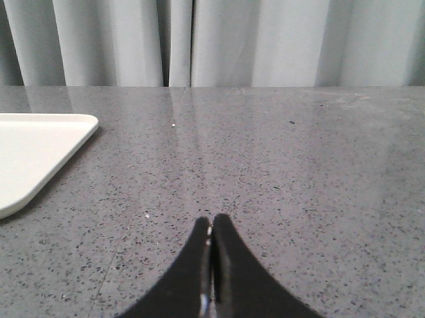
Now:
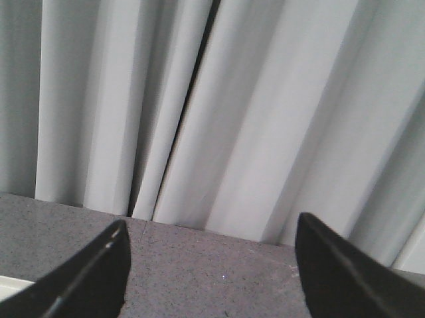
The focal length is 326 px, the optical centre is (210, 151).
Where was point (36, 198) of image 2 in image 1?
[68, 85]
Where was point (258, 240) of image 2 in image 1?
[313, 85]
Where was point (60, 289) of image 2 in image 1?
on the gripper
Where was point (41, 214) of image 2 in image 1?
[75, 92]
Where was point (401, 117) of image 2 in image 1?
out of view
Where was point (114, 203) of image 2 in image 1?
[147, 73]
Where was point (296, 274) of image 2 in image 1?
[365, 97]
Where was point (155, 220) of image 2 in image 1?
[193, 86]
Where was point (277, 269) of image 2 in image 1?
[342, 97]
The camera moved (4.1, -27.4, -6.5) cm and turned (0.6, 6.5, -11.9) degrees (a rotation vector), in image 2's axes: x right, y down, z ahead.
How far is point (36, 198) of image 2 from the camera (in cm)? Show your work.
In image 1: (68, 85)
Lens distortion: small
Corrected for the turn = (68, 85) rotated by (-0.6, -6.5, 11.9) degrees = (40, 52)
Disparity in y = 52 − 198 = -146 px
Pixels from centre = 52 − 151 = -99 px
Depth = (focal length × move down − pixels from centre × move ahead) ÷ disparity = (326 × (-27.4) − (-99) × (-6.5)) ÷ (-146) = (-8932.4 − 643.5) ÷ (-146) = -9575.9 ÷ (-146) = 65.6 cm
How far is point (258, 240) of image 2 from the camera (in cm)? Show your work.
In image 1: (313, 85)
Lens distortion: small
Corrected for the turn = (313, 85) rotated by (-0.6, -6.5, 11.9) degrees = (284, 109)
Disparity in y = 109 − 240 = -131 px
Pixels from centre = 109 − 151 = -42 px
Depth = (focal length × move down − pixels from centre × move ahead) ÷ disparity = (326 × (-27.4) − (-42) × (-6.5)) ÷ (-131) = (-8932.4 − 273) ÷ (-131) = -9205.4 ÷ (-131) = 70.3 cm
